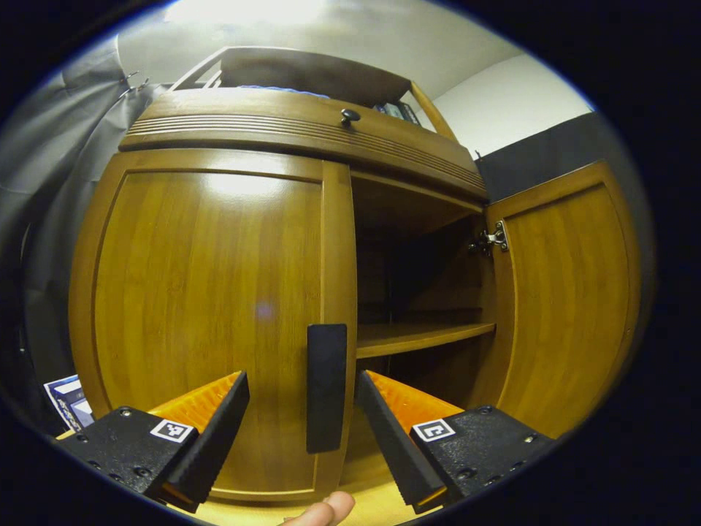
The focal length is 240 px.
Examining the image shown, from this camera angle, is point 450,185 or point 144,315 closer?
point 144,315

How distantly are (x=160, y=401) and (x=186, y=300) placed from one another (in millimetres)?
109

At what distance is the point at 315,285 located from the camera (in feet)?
0.636

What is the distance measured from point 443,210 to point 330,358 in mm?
316

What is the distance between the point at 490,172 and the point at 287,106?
37.4 cm

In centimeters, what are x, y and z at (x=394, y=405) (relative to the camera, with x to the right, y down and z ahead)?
(2.8, 8.4, 10.1)

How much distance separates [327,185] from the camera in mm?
220

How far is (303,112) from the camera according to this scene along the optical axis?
236 millimetres

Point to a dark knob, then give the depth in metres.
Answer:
(350, 115), 0.241 metres

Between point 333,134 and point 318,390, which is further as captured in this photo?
point 333,134

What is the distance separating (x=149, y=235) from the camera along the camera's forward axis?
13.6 centimetres

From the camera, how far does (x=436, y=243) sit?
47.5cm

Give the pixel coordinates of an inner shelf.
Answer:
(415,336)

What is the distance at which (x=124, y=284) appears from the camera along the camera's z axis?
0.390 feet

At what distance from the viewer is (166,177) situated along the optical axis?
0.490 ft

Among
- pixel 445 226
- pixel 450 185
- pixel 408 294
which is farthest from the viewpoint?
pixel 408 294

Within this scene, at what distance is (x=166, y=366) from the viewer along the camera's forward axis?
0.403 ft

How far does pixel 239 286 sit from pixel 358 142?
23.0 centimetres

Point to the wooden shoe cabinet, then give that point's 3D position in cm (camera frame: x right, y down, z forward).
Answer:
(305, 131), at (-4.3, -17.1, 22.5)

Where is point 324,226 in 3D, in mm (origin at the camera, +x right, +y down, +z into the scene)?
(-23, -38, 207)
